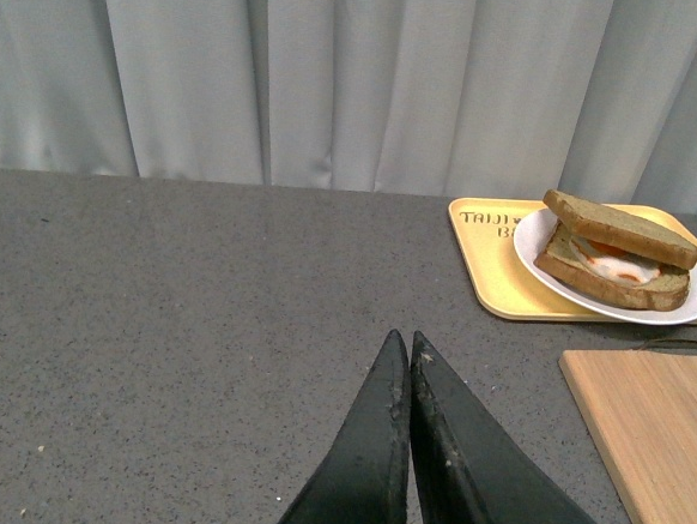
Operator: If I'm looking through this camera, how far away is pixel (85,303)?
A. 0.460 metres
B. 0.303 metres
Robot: A
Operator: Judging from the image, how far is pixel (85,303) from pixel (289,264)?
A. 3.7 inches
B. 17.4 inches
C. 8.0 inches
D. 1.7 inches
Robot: C
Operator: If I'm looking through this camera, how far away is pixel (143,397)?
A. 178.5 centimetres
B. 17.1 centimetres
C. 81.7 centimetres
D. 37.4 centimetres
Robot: D
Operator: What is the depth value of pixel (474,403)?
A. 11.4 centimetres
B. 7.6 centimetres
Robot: B
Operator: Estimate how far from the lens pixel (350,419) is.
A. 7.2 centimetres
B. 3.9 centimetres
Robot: A
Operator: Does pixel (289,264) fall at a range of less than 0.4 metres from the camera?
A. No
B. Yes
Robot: A
